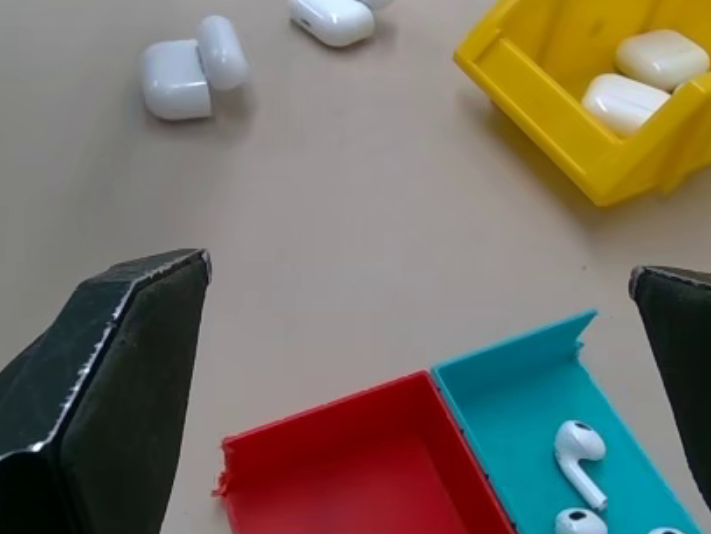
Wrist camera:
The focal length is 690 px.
Prompt: Is pixel (190, 330) set back farther from the camera than the white cases at pixel (223, 56)?
Response: Nope.

